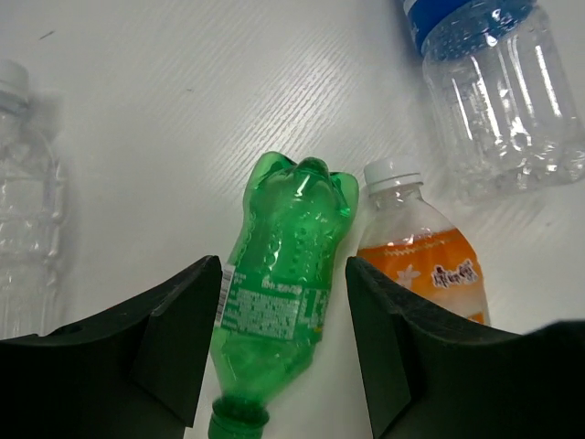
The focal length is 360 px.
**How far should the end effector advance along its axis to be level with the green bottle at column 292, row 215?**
The green bottle at column 292, row 215 is 1.0 inches ahead.

